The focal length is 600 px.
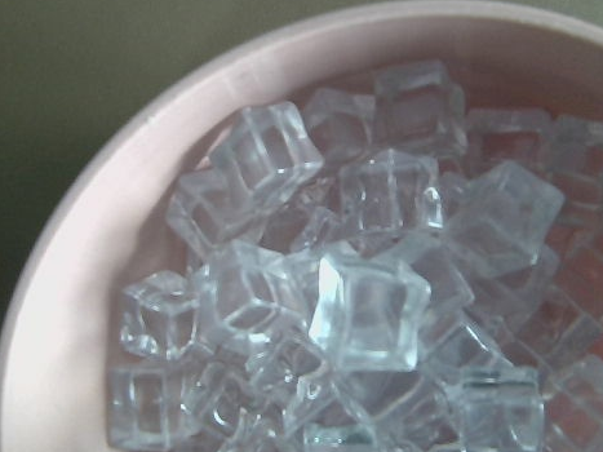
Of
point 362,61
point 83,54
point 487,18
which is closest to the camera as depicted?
point 487,18

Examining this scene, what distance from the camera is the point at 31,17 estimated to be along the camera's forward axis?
0.21m

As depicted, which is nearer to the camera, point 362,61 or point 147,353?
point 362,61

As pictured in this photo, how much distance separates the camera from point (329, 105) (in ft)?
0.55

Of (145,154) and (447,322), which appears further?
(447,322)

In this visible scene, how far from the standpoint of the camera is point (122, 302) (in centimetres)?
18.1

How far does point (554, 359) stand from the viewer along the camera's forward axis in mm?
181

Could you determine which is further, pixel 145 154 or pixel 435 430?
pixel 435 430

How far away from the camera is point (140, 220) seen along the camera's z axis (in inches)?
6.73

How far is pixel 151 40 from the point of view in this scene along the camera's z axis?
0.712ft

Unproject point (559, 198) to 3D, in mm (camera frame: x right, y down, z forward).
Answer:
(69, -7, 160)

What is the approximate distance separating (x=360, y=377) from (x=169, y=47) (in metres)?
0.14

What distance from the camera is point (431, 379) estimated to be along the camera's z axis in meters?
0.17

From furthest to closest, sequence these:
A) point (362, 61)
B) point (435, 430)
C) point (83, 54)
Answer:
1. point (83, 54)
2. point (435, 430)
3. point (362, 61)

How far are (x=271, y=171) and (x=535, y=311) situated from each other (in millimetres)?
91

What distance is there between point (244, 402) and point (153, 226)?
2.34 inches

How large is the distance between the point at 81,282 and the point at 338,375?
74mm

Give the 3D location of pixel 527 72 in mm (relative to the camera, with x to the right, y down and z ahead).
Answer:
(58, -39, 150)

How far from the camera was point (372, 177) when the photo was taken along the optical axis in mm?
172

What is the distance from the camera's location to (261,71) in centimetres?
13.6

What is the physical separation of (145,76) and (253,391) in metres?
0.12

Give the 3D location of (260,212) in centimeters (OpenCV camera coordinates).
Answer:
(-1.2, -0.4, 17.2)

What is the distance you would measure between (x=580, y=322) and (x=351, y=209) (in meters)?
0.08
